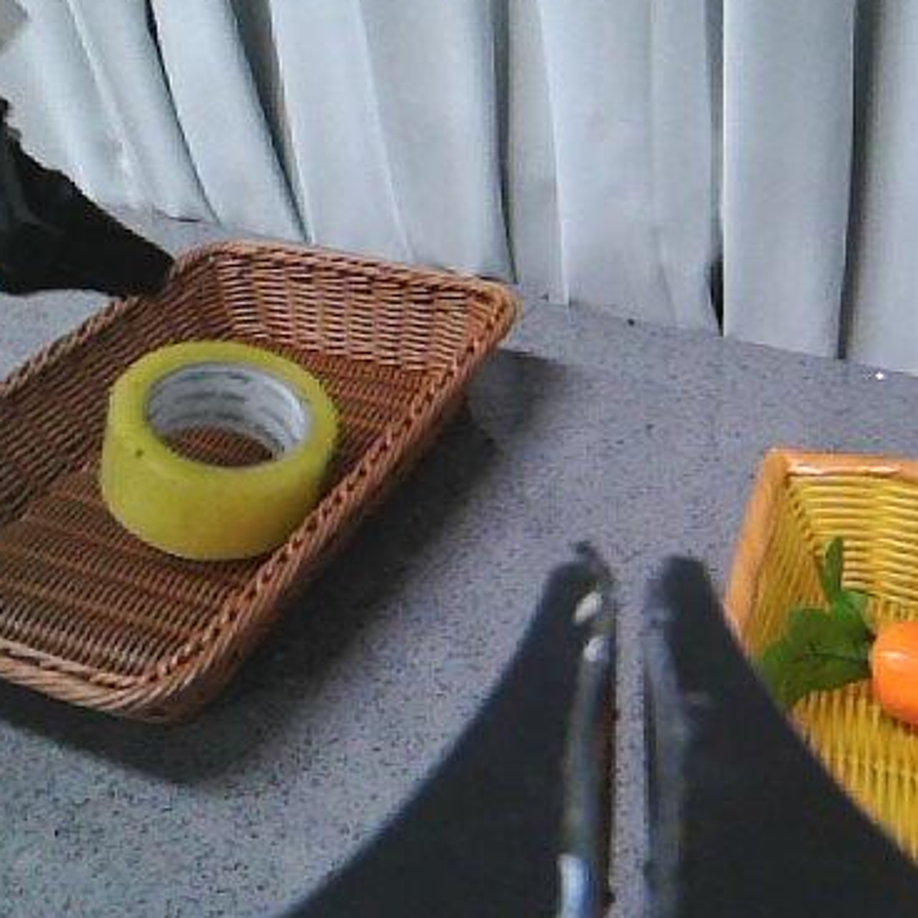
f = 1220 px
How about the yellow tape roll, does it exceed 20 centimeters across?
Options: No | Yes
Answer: No
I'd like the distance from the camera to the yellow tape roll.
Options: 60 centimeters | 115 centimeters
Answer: 60 centimeters
